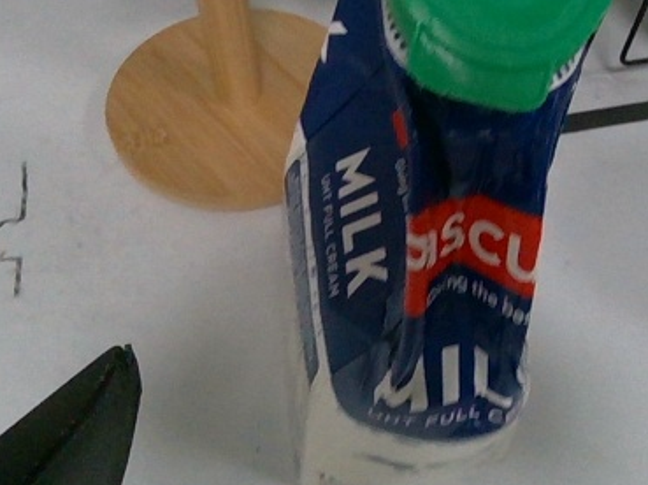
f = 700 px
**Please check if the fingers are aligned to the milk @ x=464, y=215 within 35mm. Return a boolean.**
true

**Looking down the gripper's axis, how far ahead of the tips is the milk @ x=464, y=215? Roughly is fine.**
17mm.

